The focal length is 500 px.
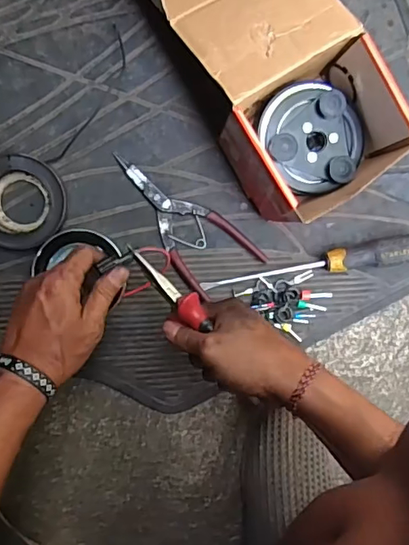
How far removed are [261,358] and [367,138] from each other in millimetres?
277

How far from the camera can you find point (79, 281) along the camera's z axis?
1.360 ft

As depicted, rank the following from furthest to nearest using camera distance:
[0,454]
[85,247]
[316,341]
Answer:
[316,341], [85,247], [0,454]

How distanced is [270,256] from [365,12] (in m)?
0.28

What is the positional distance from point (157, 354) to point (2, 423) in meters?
0.22

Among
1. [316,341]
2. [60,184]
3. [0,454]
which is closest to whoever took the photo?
[0,454]

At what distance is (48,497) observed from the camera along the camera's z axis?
1.841ft

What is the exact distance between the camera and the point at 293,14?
451 millimetres

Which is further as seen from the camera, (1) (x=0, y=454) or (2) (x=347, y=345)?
(2) (x=347, y=345)

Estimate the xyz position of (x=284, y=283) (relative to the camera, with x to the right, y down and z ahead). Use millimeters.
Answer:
(89, 13, 559)

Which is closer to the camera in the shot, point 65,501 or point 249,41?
point 249,41

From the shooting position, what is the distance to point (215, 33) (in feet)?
1.48

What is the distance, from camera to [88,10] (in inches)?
20.39

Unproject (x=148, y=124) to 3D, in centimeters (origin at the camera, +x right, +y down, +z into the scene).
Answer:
(-6.0, -15.7, 53.1)

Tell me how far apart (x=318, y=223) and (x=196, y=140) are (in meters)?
0.16

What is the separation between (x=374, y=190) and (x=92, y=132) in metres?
0.32

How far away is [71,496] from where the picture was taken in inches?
21.88

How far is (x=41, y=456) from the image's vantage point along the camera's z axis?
1.827ft

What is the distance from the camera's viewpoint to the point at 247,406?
56.6cm

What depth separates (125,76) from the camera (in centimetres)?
52.4

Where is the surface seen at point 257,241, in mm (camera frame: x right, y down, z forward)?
(58, -34, 552)

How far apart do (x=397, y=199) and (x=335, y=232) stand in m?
0.08

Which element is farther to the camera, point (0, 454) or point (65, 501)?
point (65, 501)
